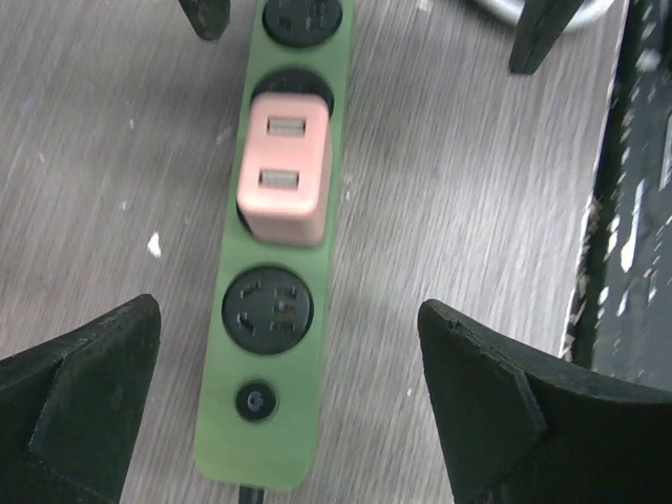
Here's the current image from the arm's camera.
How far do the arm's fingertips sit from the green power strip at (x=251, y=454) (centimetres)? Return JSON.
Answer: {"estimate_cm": 6.2}
